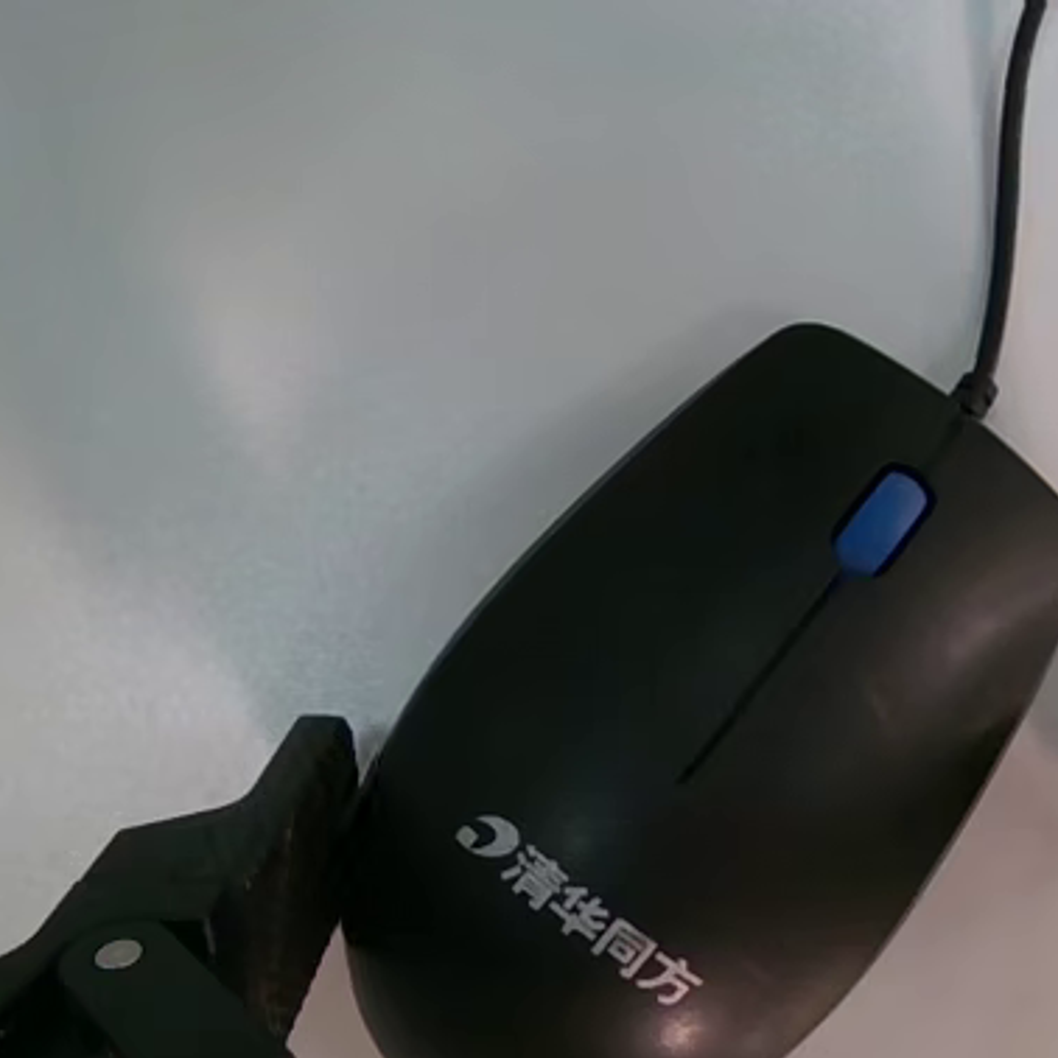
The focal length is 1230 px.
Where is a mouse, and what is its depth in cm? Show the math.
Pixel: (715, 712)
Endpoints: (497, 587), (899, 922)
Span in the image = sqrt((899 - 497)**2 + (922 - 587)**2) = 523 px
Physical span ~ 5.9 cm
Distance from the camera = focal length * physical span / span in the image = 1230 * 5.9 / 523 = 13.9 cm
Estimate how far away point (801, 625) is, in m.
0.134
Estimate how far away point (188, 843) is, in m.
0.117
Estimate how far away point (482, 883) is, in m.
0.130
